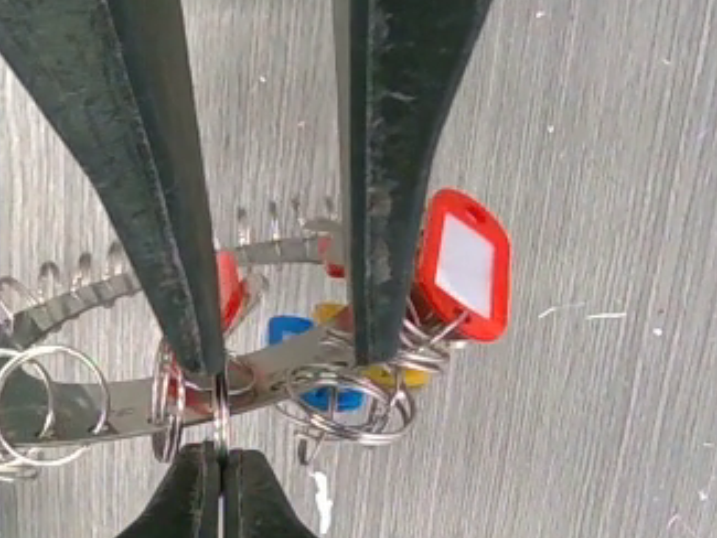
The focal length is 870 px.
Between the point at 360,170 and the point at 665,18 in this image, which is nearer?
the point at 360,170

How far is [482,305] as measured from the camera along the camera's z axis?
16.1cm

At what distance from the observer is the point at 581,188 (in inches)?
15.10

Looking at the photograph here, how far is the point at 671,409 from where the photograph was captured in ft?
1.350

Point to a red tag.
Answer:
(462, 265)

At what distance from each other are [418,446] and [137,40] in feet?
1.074

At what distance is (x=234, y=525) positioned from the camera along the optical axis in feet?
0.333

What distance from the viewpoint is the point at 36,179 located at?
0.346 m

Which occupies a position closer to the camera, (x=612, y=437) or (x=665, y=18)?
(x=665, y=18)

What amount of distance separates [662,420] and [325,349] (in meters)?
0.292

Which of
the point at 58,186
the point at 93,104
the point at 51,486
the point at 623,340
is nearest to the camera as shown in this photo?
the point at 93,104

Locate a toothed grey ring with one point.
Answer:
[71, 402]

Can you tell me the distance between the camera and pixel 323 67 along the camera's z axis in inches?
14.04

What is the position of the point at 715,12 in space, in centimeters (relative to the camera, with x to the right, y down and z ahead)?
(13.9, -10.0, 37.7)

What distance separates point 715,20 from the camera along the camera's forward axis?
14.87 inches

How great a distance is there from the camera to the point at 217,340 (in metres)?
0.125

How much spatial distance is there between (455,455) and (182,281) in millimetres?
308

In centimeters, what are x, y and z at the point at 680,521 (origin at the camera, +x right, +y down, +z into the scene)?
(15.2, 12.1, 42.5)

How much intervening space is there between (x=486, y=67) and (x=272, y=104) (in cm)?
8.7
